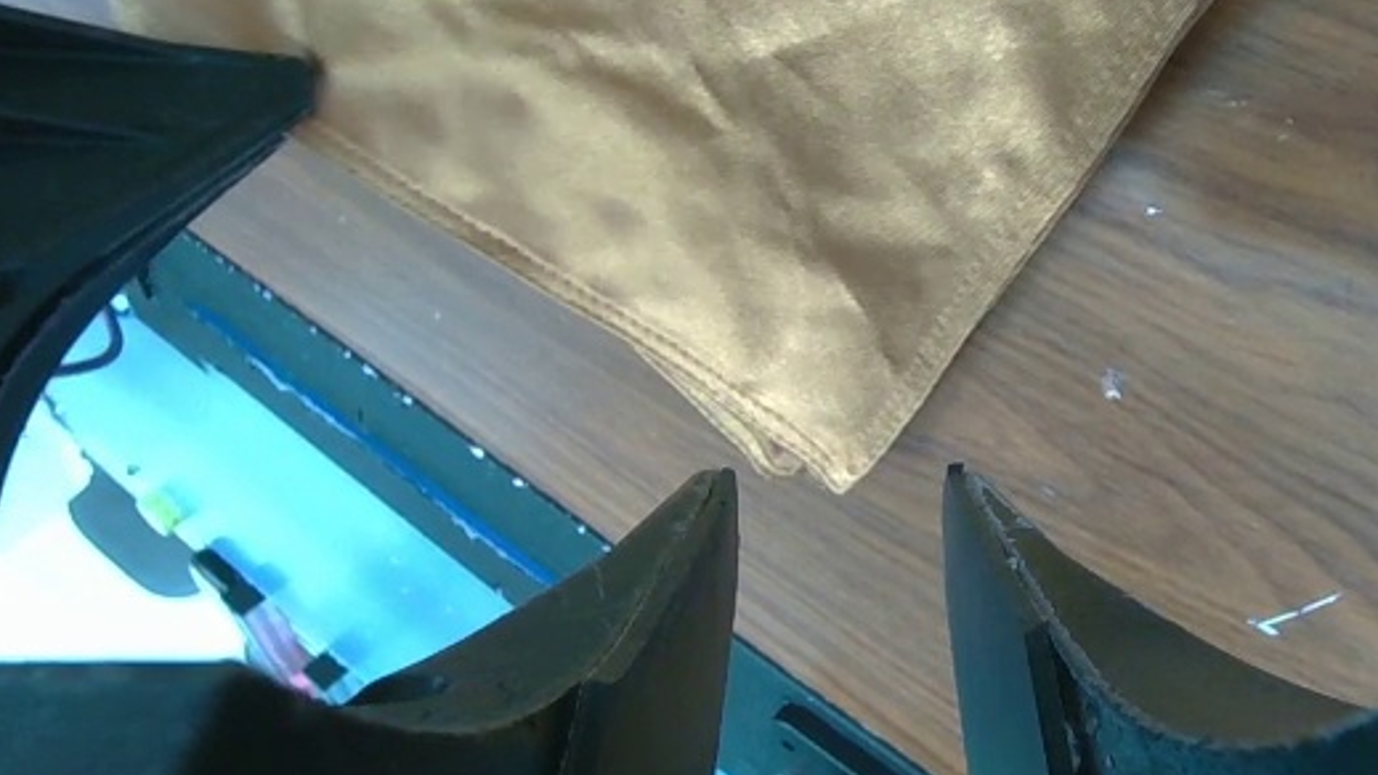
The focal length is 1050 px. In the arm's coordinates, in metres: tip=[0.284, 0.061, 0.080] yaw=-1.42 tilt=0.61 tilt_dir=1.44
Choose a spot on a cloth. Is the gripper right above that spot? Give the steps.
Cloth: at (752, 22)
Going straight down, the gripper lands at: (1058, 247)
Error right in the image: about -0.067 m
Error up in the image: about 0.028 m
Image right, in the arm's axes = (cos(yaw), sin(yaw)) = (cos(-1.42), sin(-1.42)) = (0.150, -0.989)
Image up, in the arm's axes = (-sin(yaw), cos(yaw)) = (0.989, 0.150)
Move = error right * image right + error up * image up = -0.067 * (0.150, -0.989) + 0.028 * (0.989, 0.150) = (0.018, 0.070) m
New position = tip + move = (0.284, 0.061) + (0.018, 0.070) = (0.302, 0.131) m
Distance to move = sqrt(0.018^2 + 0.070^2) = 0.072 m
Lined up (within 0.02 m)? 0.072 >= 0.02, so no
